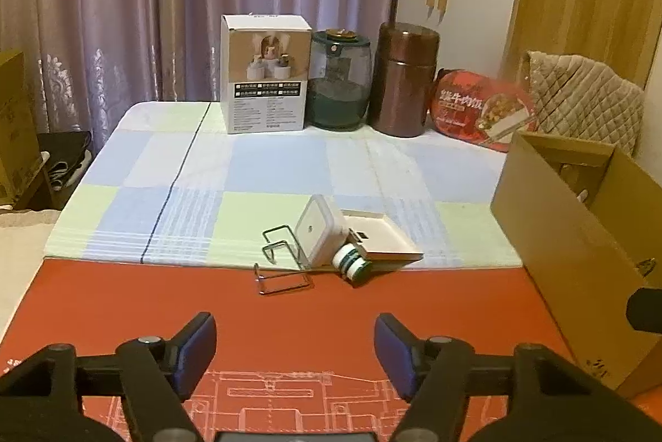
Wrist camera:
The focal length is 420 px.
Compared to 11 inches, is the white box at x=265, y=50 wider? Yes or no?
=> No
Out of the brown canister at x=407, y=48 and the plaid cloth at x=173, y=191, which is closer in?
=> The plaid cloth
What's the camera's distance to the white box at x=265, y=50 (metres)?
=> 0.602 metres
